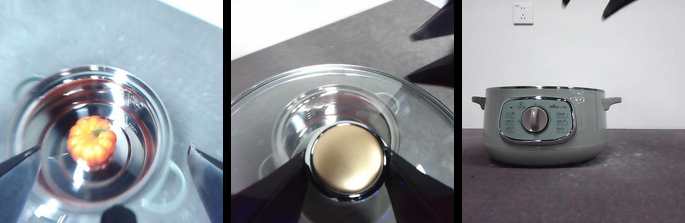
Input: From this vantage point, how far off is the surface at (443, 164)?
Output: Approximately 502 millimeters
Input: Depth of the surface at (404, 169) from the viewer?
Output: Approximately 100 millimeters
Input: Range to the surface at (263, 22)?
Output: Approximately 700 millimeters
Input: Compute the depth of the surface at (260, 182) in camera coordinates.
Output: Approximately 90 millimeters
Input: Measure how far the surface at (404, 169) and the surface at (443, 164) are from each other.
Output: Approximately 466 millimeters
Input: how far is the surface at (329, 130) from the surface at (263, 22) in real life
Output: Approximately 704 millimeters
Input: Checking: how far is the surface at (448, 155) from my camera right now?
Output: Approximately 515 millimeters
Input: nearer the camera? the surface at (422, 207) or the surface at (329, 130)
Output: The surface at (422, 207)
